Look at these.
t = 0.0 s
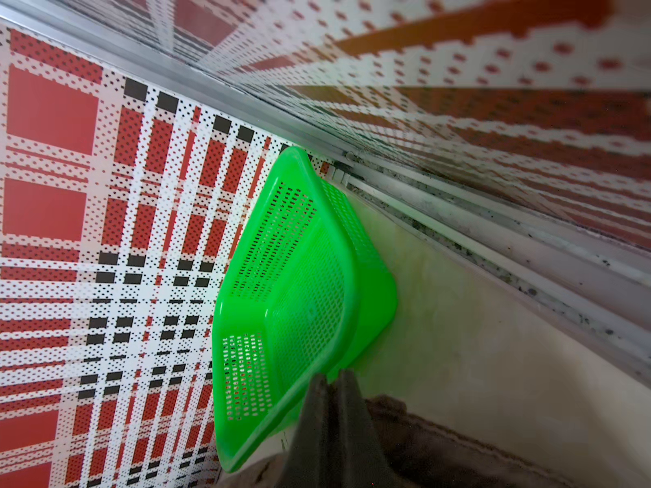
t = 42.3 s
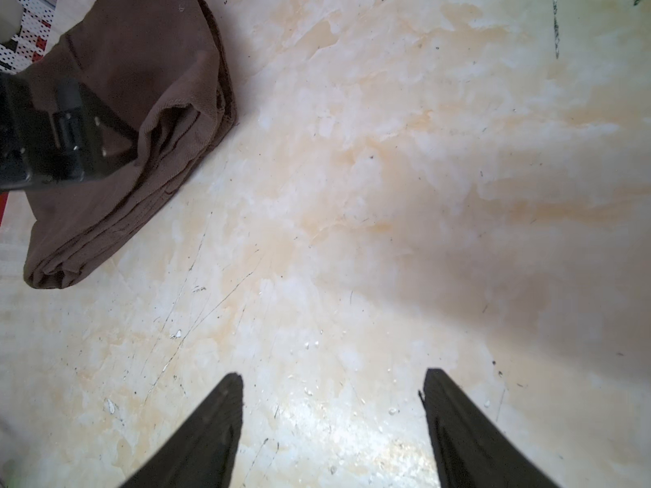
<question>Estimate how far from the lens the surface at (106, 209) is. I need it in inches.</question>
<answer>11.3</answer>
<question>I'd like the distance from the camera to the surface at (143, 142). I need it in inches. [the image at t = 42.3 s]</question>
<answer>9.8</answer>
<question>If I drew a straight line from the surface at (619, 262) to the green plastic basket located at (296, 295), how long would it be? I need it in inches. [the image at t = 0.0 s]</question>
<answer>15.0</answer>
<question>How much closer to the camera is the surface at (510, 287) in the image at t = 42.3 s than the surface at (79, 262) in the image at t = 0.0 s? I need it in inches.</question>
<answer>9.7</answer>
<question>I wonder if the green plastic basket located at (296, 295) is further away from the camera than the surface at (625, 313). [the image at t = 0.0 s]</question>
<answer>Yes</answer>
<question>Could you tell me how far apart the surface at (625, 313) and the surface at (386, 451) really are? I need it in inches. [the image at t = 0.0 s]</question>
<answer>6.8</answer>
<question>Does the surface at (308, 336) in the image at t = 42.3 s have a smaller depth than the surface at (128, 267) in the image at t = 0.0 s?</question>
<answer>Yes</answer>
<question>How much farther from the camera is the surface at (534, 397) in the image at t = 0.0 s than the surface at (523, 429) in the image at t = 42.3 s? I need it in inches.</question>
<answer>1.7</answer>
